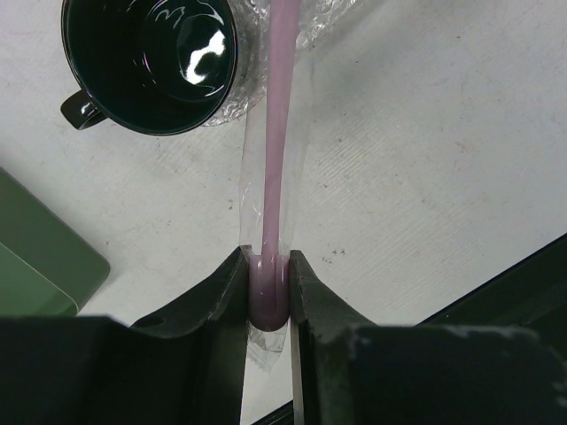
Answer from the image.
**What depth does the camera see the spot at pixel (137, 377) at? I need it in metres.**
Somewhere near 0.031 m.

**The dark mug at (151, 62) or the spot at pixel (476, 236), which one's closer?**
Going with the dark mug at (151, 62).

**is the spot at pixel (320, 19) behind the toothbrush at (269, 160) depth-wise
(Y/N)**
Y

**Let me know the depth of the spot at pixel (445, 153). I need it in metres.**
Maybe 0.274 m.

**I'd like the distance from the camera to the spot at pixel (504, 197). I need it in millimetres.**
286 mm.

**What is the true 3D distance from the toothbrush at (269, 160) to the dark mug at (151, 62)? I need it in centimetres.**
Best guess: 16.7 cm.

